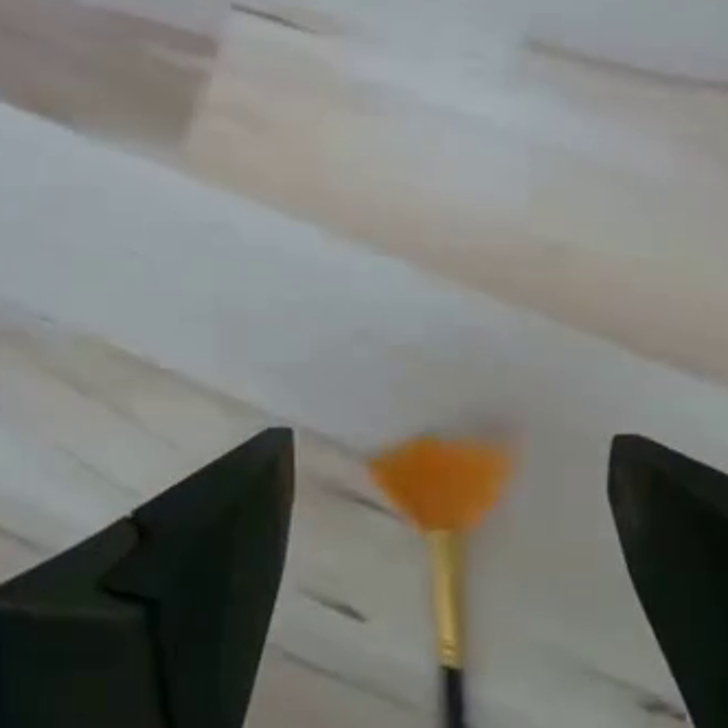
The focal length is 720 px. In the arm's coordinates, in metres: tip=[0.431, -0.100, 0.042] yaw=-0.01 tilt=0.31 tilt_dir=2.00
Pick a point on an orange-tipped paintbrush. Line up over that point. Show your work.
Orange-tipped paintbrush: pixel (441, 516)
Where the gripper would land: (468, 404)
Error right in the picture ≈ -0.006 m
Error up in the picture ≈ -0.026 m
Picture right, in the arm's axes = (cos(yaw), sin(yaw)) = (cos(-0.01), sin(-0.01)) = (1.000, -0.010)
Picture up, in the arm's axes = (-sin(yaw), cos(yaw)) = (0.010, 1.000)
Move = error right × picture right + error up × picture up = -0.006 × (1.000, -0.010) + (-0.026) × (0.010, 1.000) = (-0.006, -0.026) m
Target = tip + move = (0.431, -0.100) + (-0.006, -0.026) = (0.425, -0.126) m
Length of the move = √((-0.006)² + (-0.026)²) = 0.027 m
Lined up before the move (within 0.02 m)? 0.027 ≥ 0.02, so no
